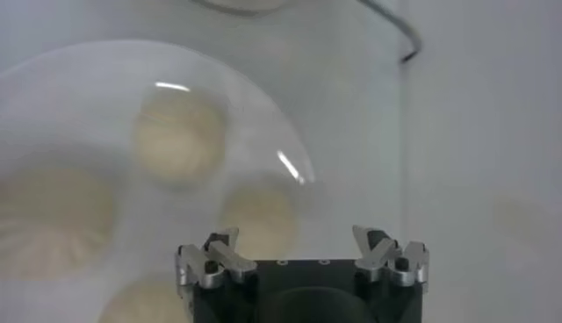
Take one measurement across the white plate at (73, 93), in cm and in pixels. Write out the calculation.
Physical span ~ 20.0 cm
Opposite edges: (157, 43), (157, 270)
Span in pixels = 270 - 43 = 227 px
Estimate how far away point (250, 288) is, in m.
0.145
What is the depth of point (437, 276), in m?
0.401
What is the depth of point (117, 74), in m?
0.242
